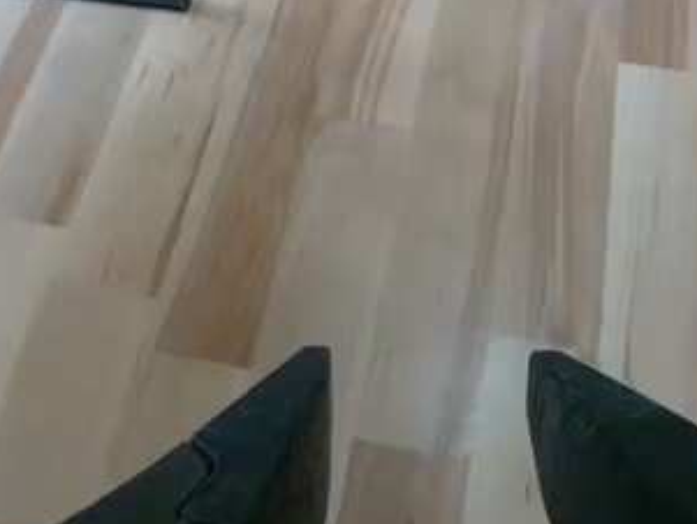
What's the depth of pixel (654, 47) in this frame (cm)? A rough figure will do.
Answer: 35 centimeters
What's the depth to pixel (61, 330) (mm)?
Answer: 299 millimeters
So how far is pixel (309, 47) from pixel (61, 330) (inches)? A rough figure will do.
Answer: 7 inches
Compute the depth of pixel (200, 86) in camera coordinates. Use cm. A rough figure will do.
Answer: 35 centimeters
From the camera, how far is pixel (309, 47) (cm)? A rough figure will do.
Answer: 35 centimeters
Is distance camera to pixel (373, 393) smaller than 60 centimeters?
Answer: Yes
